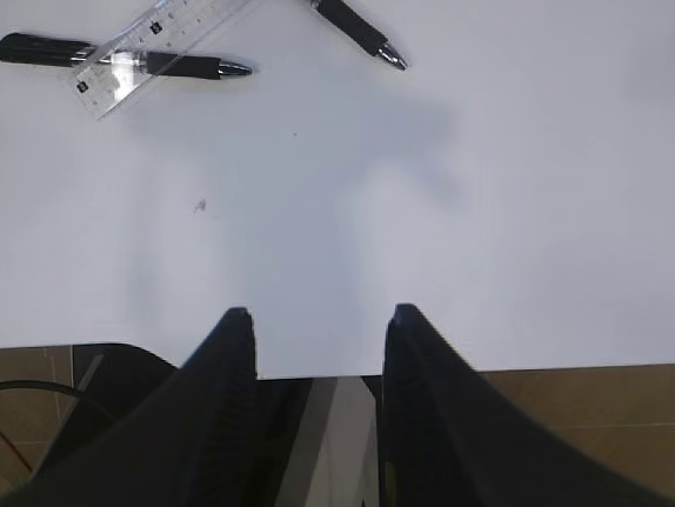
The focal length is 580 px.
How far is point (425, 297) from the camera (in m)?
0.300
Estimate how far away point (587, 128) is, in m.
0.285
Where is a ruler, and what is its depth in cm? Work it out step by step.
Pixel: (205, 4)
Endpoints: (153, 5), (189, 49)
Size in pixels = √((189 − 153)² + (49 − 5)²) = 57 px
Actual size ≈ 2.8 cm
Depth = focal length × actual size ÷ size in pixels = 580 × 2.8 ÷ 57 = 28.5 cm
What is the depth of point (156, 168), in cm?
31.3
